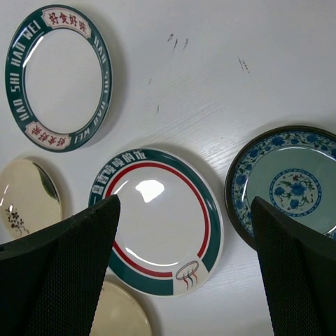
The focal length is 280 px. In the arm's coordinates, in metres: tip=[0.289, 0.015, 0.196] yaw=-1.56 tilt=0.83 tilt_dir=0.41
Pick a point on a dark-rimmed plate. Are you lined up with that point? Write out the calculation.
Dark-rimmed plate: pixel (59, 77)
Going straight down, the gripper lands at: (251, 165)
Error right in the image ≈ -0.281 m
Error up in the image ≈ 0.116 m
Image right, in the arm's axes = (cos(yaw), sin(yaw)) = (cos(-1.56), sin(-1.56)) = (0.011, -1.000)
Image up, in the arm's axes = (-sin(yaw), cos(yaw)) = (1.000, 0.011)
Move = error right * image right + error up * image up = -0.281 * (0.011, -1.000) + 0.116 * (1.000, 0.011) = (0.113, 0.282) m
Goal = tip + move = (0.289, 0.015) + (0.113, 0.282) = (0.402, 0.297) m
Length of the move = sqrt(0.113^2 + 0.282^2) = 0.304 m
Lined up (within 0.02 m)? 0.304 >= 0.02, so no
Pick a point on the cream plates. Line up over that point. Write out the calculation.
Cream plates: pixel (24, 197)
Going straight down, the gripper lands at: (251, 165)
Error right in the image ≈ -0.380 m
Error up in the image ≈ -0.071 m
Image right, in the arm's axes = (cos(yaw), sin(yaw)) = (cos(-1.56), sin(-1.56)) = (0.011, -1.000)
Image up, in the arm's axes = (-sin(yaw), cos(yaw)) = (1.000, 0.011)
Move = error right * image right + error up * image up = -0.380 * (0.011, -1.000) + (-0.071) * (1.000, 0.011) = (-0.075, 0.379) m
Goal = tip + move = (0.289, 0.015) + (-0.075, 0.379) = (0.214, 0.394) m
Length of the move = sqrt((-0.075)^2 + 0.379^2) = 0.386 m
Lined up to begin with (within 0.02 m)? 0.386 >= 0.02, so no
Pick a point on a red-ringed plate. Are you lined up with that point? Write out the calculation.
Red-ringed plate: pixel (157, 220)
Going straight down, the gripper lands at: (251, 165)
Error right in the image ≈ -0.124 m
Error up in the image ≈ -0.081 m
Image right, in the arm's axes = (cos(yaw), sin(yaw)) = (cos(-1.56), sin(-1.56)) = (0.011, -1.000)
Image up, in the arm's axes = (-sin(yaw), cos(yaw)) = (1.000, 0.011)
Move = error right * image right + error up * image up = -0.124 * (0.011, -1.000) + (-0.081) * (1.000, 0.011) = (-0.082, 0.123) m
Goal = tip + move = (0.289, 0.015) + (-0.082, 0.123) = (0.207, 0.138) m
Length of the move = sqrt((-0.082)^2 + 0.123^2) = 0.148 m
Lined up (within 0.02 m)? 0.148 >= 0.02, so no
